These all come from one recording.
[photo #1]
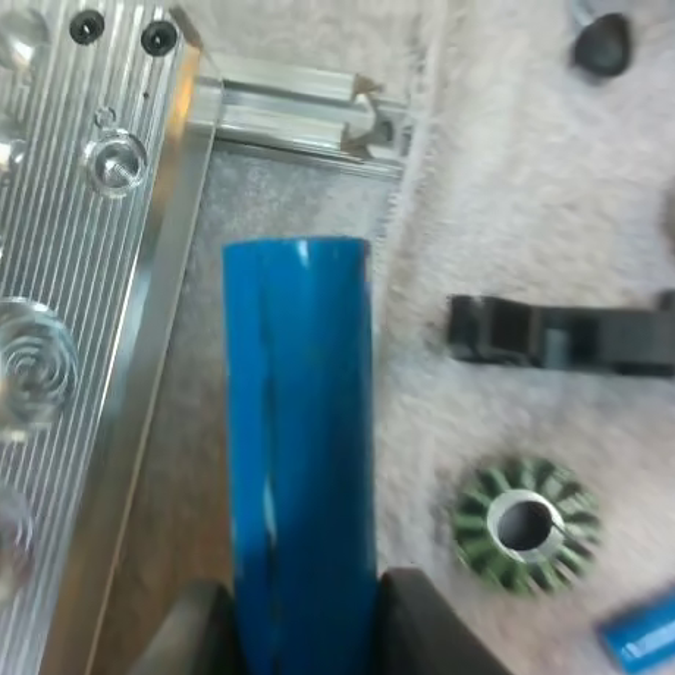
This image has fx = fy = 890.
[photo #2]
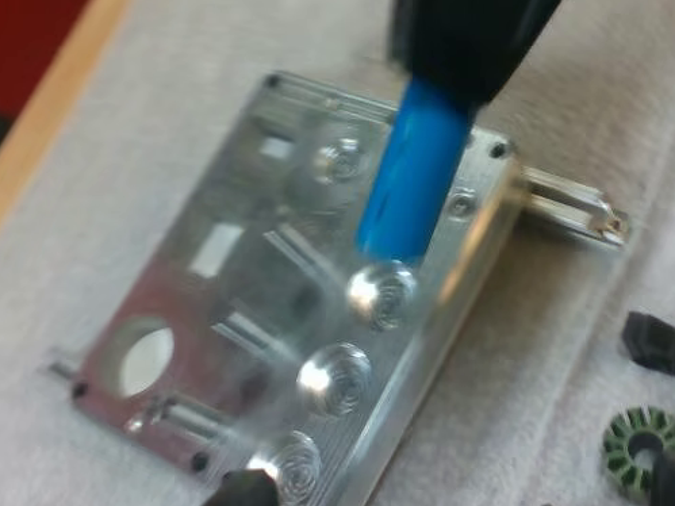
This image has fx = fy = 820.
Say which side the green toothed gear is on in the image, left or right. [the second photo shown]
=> Right.
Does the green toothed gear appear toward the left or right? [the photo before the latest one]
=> Right.
